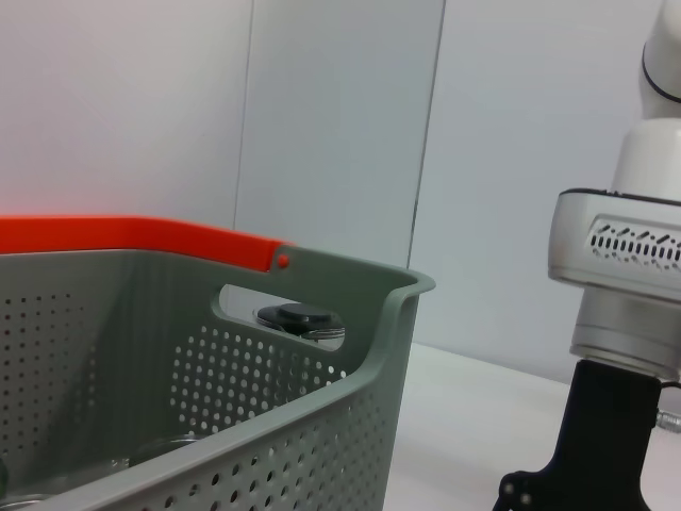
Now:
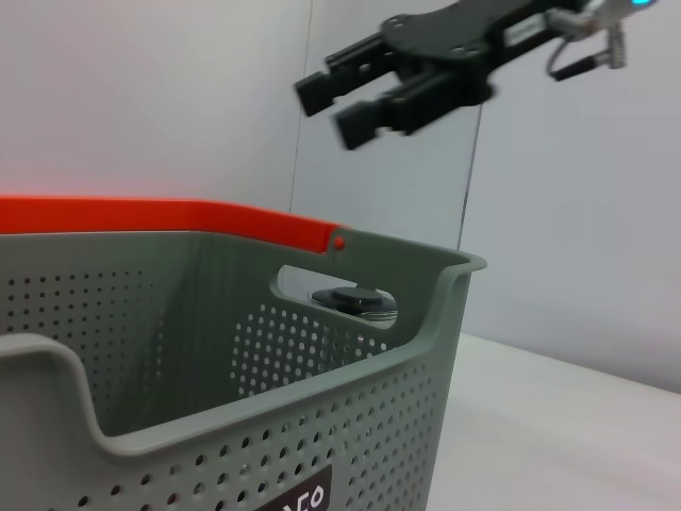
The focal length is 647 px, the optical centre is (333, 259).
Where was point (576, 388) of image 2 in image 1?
[526, 398]
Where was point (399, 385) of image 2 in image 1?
[346, 418]
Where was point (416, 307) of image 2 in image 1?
[364, 328]
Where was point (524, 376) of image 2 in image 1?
[475, 387]
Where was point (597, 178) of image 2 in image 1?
[543, 187]
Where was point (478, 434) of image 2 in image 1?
[430, 452]
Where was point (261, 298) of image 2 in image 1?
[202, 319]
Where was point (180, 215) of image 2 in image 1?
[113, 233]
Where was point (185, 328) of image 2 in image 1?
[120, 353]
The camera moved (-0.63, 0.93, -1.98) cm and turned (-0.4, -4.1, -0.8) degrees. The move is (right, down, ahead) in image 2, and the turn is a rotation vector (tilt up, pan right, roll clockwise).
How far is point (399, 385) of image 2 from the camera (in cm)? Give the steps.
In image 1: (346, 418)
Lens distortion: small
Corrected for the turn = (346, 418) rotated by (0.4, 4.1, 0.8) degrees = (390, 414)
Shift in y = 414 - 385 = 29 px
Pixels from centre = 414 - 259 = 155 px
Depth = (focal length * move down - pixels from centre * move ahead) / shift = (647 * 0.93 - 155 * (-1.98)) / 29 = (601.71 - (-306.9)) / 29 = 908.61 / 29 = 31.3 cm
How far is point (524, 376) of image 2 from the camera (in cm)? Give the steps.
In image 1: (475, 387)
Lens distortion: small
Corrected for the turn = (475, 387) rotated by (0.4, 4.1, 0.8) degrees = (522, 387)
Shift in y = 387 - 376 = 11 px
Pixels from centre = 387 - 259 = 128 px
Depth = (focal length * move down - pixels from centre * move ahead) / shift = (647 * 0.93 - 128 * (-1.98)) / 11 = (601.71 - (-253.44)) / 11 = 855.15 / 11 = 77.7 cm
